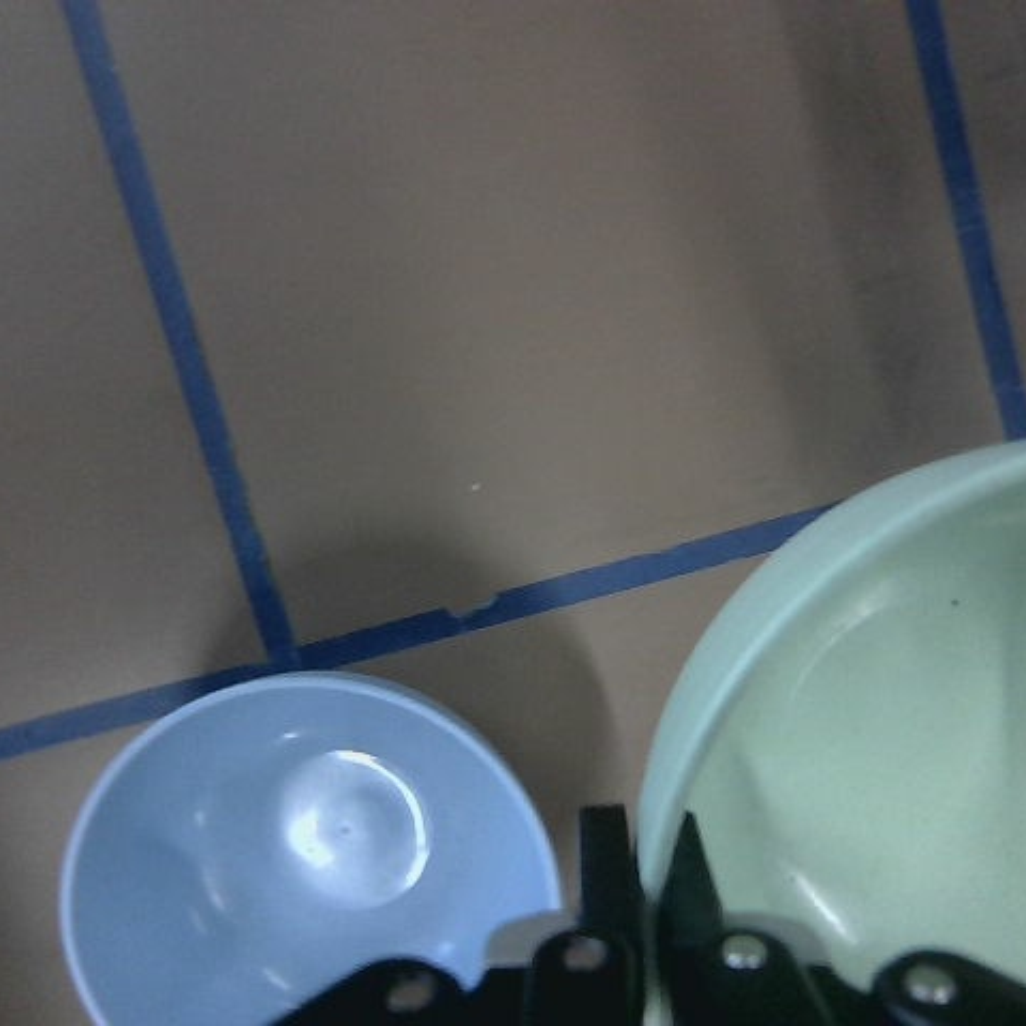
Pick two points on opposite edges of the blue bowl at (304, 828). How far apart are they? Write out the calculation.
Actual size ≈ 12.8 cm
Opposite edges: (62, 890), (527, 799)
Size in pixels = √((527 − 62)² + (890 − 799)²) = 474 px
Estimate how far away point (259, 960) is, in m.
0.317
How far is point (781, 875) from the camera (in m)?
0.184
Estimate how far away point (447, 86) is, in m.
0.297
